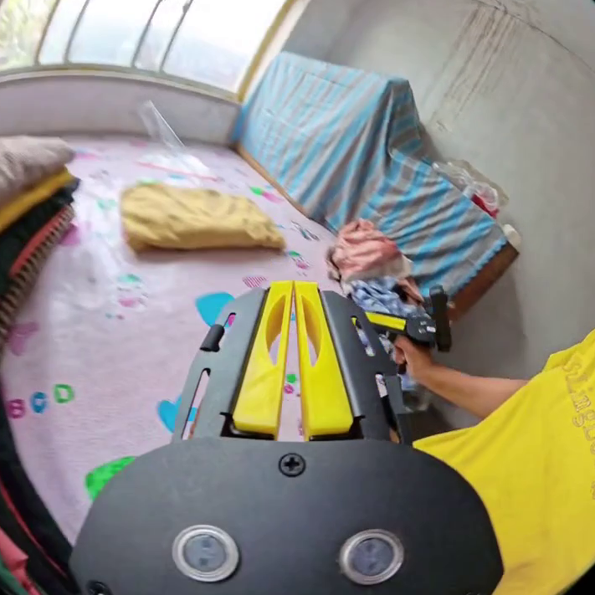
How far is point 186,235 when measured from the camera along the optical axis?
630mm

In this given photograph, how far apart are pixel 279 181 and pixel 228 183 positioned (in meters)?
0.44

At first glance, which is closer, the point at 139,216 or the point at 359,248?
the point at 139,216

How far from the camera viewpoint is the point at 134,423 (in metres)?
0.32

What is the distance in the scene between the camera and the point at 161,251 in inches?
25.58

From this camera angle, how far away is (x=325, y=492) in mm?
43

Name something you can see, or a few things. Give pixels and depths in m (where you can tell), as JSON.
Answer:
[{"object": "pink printed mat", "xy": [115, 346], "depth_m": 0.392}, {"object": "yellow shirt", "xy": [574, 447]}]

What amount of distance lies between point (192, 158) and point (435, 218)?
1568 millimetres

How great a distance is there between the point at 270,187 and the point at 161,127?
910mm

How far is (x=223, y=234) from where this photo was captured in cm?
73.9

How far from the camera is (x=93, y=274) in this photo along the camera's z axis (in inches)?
18.08

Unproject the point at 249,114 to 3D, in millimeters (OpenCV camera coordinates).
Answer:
(-430, -1709, 1769)

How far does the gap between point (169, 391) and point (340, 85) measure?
1.86m

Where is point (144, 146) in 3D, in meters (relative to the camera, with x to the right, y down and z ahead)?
(-1.007, -0.992, 1.157)

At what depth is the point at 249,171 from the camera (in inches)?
67.94

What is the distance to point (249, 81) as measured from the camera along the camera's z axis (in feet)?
5.57

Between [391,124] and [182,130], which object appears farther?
[182,130]

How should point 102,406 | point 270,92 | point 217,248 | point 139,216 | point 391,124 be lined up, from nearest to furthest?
1. point 102,406
2. point 139,216
3. point 217,248
4. point 391,124
5. point 270,92
